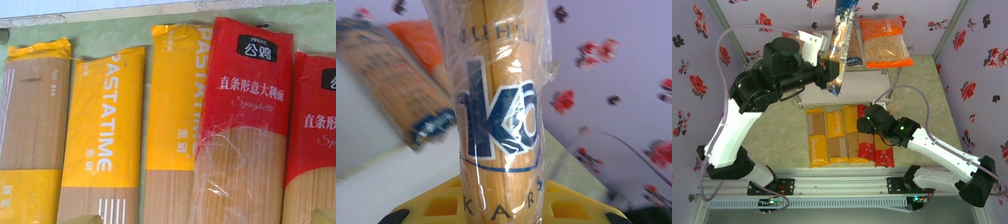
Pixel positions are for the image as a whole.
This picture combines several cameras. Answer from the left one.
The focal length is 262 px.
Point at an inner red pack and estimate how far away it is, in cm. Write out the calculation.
Position in the image: (240, 162)
Opposite edges: (196, 149), (284, 161)
Size in pixels = √((284 − 196)² + (161 − 149)²) = 89 px
Real size ≈ 7.7 cm
Depth = focal length × real size ÷ size in pixels = 262 × 7.7 ÷ 89 = 22.7 cm
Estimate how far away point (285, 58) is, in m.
0.25
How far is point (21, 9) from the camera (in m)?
0.27
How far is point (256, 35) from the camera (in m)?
0.24
